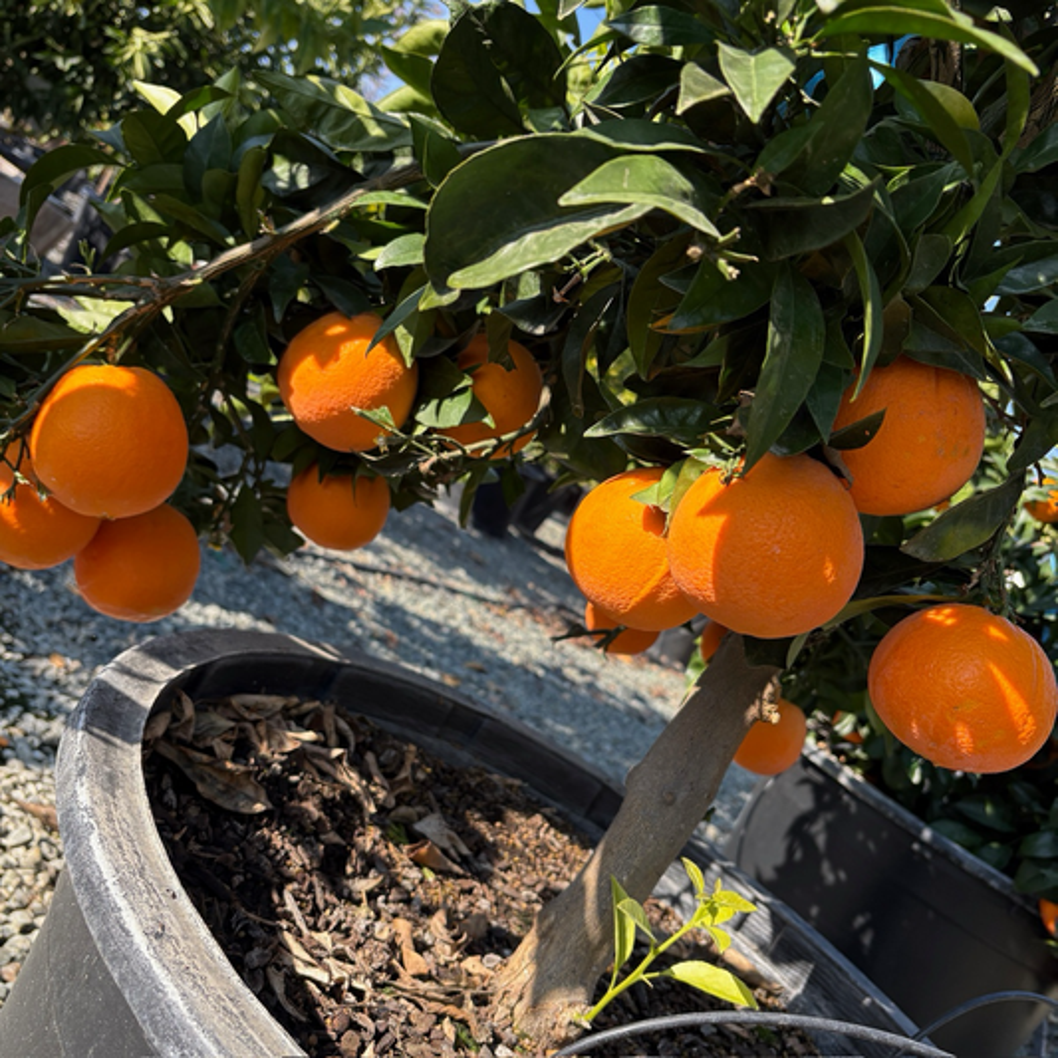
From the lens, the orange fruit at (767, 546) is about fifty-three centimetres away.
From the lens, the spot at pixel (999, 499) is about sixty-one centimetres away.
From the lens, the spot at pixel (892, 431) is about fifty-four centimetres away.
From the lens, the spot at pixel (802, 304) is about fifty-one centimetres away.
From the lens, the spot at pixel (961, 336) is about fifty-three centimetres away.
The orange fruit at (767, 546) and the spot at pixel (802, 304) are nine centimetres apart.
